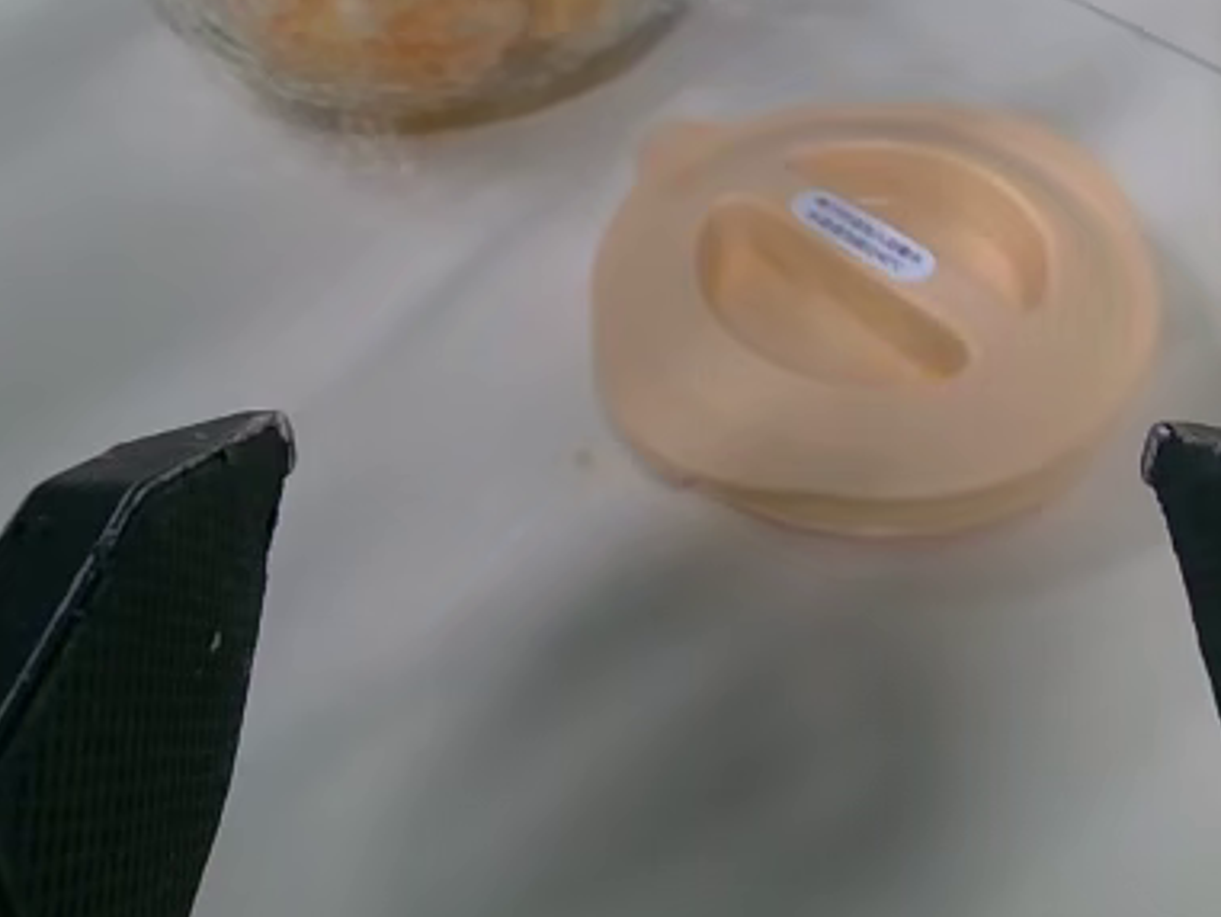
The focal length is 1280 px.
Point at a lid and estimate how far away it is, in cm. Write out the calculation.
Position in the image: (876, 319)
Edges: (594, 320), (1158, 320)
Size in pixels = 1158 - 594 = 564 px
Actual size ≈ 12.8 cm
Distance = focal length × actual size / size in pixels = 1280 × 12.8 / 564 = 29.0 cm
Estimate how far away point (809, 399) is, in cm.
27.5
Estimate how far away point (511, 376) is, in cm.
31.5
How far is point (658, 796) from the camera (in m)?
0.241
